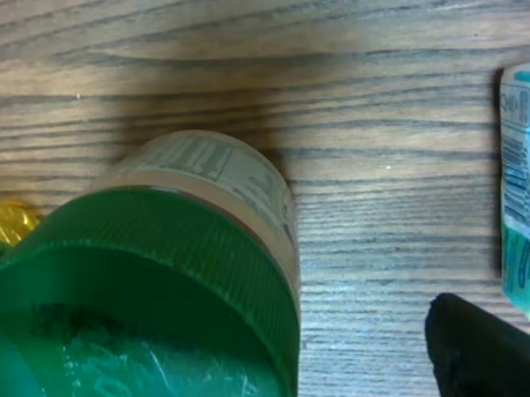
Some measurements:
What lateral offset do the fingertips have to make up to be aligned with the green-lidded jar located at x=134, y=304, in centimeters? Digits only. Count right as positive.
-1.3
